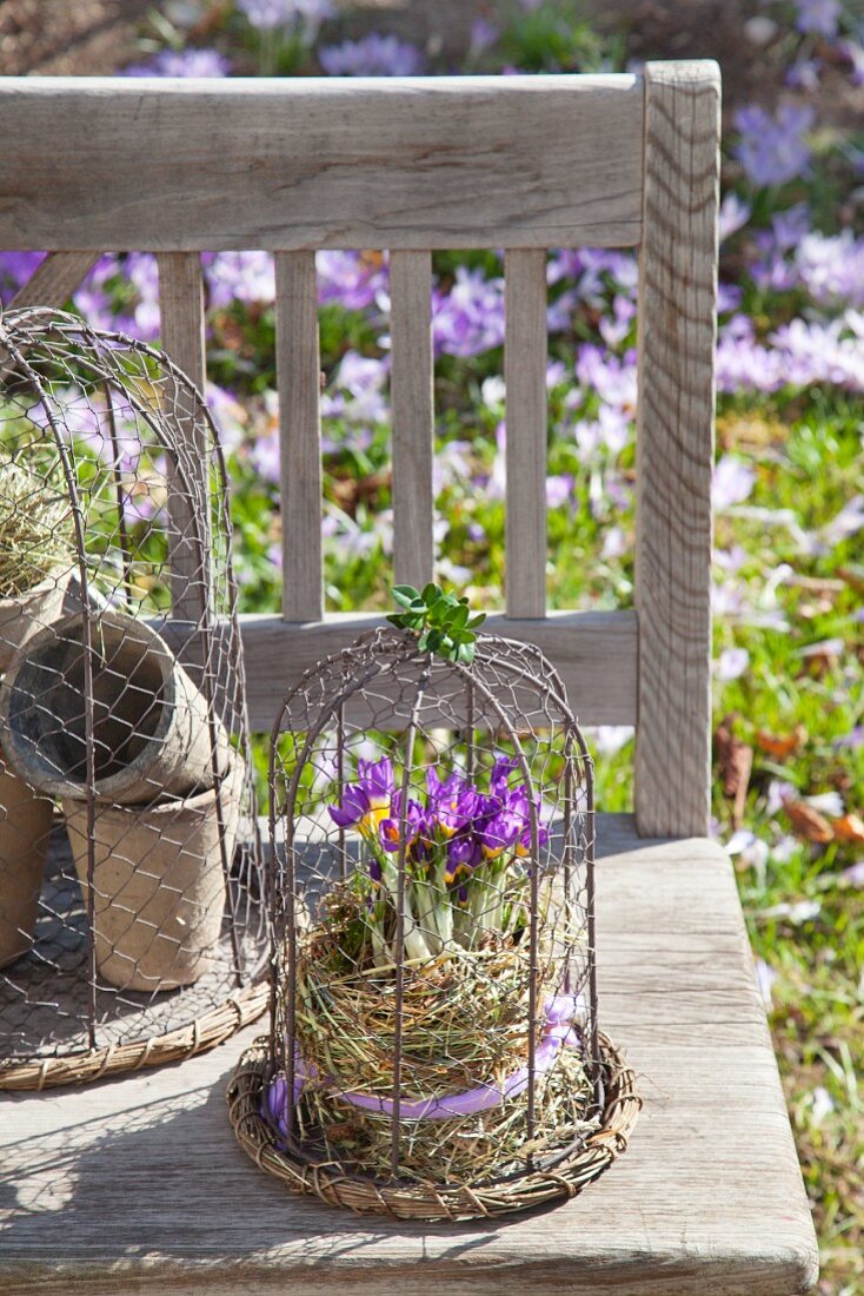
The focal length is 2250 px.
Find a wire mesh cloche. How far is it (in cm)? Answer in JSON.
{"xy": [430, 938], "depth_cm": 111.1}
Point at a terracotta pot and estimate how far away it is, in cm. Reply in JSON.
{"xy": [157, 884], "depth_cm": 124.8}
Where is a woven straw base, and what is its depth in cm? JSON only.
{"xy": [437, 1194], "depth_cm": 110.5}
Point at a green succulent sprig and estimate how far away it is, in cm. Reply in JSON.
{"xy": [438, 621], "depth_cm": 108.6}
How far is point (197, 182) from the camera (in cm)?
137.8
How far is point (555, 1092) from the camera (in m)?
1.149
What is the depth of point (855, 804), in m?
1.816
